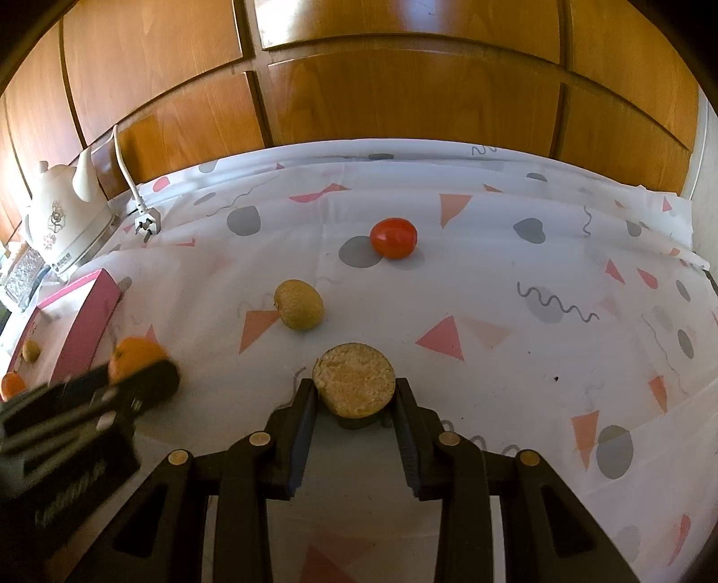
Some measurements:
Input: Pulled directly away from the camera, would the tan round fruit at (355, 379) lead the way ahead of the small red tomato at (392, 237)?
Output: no
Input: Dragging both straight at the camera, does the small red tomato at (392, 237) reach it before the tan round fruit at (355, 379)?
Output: no
